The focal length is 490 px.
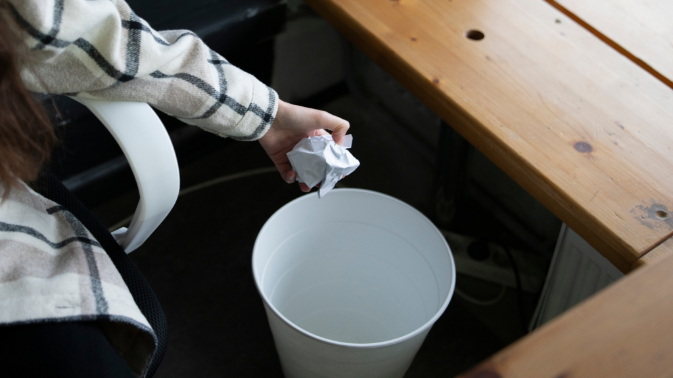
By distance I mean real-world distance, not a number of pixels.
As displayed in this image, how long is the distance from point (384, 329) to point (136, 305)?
0.53 meters

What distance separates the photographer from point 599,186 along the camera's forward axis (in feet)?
1.74

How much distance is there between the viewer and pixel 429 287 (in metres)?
0.78

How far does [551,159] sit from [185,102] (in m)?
0.41

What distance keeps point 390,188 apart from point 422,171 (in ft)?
0.33

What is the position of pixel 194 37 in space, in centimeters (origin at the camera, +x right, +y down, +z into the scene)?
(-16, -17, 55)

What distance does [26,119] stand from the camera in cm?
43

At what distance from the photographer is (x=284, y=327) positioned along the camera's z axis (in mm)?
658

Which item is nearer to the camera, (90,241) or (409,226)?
(90,241)

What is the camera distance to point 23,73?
45cm

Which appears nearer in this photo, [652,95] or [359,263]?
[652,95]

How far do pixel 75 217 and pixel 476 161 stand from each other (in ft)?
2.97

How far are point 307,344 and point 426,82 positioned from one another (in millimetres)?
382

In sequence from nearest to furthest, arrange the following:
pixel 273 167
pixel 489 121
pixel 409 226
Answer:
pixel 489 121 → pixel 409 226 → pixel 273 167

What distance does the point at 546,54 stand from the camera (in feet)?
2.15

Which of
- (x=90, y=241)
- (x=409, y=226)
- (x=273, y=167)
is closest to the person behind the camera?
(x=90, y=241)

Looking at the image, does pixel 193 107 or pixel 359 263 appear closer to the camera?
pixel 193 107

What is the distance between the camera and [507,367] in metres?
0.30

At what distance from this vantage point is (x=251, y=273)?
3.60ft

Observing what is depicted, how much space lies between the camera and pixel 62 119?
2.41ft

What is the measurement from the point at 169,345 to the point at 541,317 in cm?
71

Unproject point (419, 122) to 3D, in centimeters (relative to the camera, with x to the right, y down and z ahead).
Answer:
(22, -18, 128)

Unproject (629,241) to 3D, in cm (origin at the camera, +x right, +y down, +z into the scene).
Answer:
(29, 5, 49)
